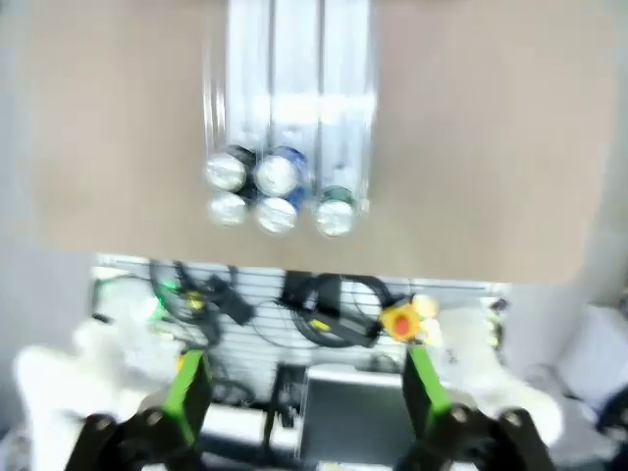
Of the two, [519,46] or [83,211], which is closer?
[519,46]

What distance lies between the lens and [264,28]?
475 millimetres

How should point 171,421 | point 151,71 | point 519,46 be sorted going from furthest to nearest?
point 151,71, point 519,46, point 171,421

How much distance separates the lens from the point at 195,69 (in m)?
0.51

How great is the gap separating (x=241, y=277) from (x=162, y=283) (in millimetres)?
211

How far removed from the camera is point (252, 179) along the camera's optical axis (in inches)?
19.21

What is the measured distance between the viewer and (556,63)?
1.465 feet

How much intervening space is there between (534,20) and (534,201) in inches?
12.60

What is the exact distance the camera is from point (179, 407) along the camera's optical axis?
0.10 meters

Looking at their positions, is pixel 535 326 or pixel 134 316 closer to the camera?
pixel 134 316

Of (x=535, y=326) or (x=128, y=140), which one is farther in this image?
(x=535, y=326)

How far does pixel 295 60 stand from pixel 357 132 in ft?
0.48

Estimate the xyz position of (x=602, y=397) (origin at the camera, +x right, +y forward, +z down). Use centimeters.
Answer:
(149.5, 129.0, 79.1)

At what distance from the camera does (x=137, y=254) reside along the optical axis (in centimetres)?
66.0

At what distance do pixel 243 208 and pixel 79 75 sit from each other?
451 millimetres

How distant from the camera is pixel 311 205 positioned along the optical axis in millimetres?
585

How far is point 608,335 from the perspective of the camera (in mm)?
1390

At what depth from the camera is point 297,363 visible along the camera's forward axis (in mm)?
915

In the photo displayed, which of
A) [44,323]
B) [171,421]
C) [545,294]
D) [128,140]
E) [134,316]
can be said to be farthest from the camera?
[44,323]

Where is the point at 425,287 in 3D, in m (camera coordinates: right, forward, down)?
(0.256, 0.798, 0.096)

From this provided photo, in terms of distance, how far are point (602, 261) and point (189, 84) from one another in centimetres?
203.8

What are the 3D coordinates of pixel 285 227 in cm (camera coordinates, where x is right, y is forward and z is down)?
(-3.8, 45.7, -2.3)

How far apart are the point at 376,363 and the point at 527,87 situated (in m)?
0.73
